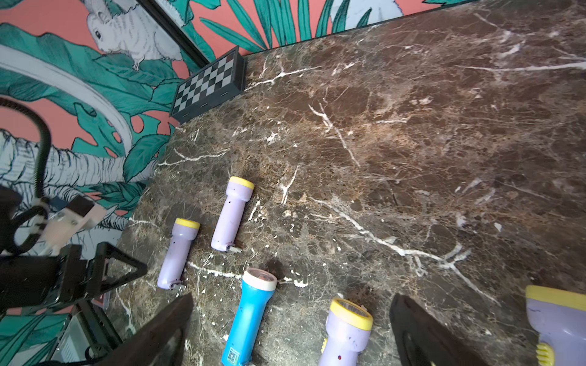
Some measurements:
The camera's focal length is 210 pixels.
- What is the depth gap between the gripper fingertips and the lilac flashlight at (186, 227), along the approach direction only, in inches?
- 10.1 in.
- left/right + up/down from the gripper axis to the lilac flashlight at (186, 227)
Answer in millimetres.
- 203 mm left and 152 mm down.
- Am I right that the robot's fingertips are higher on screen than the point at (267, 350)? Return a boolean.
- True.
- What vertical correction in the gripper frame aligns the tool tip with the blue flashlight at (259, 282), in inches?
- 5.4 in down.
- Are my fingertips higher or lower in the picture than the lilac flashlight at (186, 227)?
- Lower.
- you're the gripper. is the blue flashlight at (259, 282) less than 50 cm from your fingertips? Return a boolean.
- True
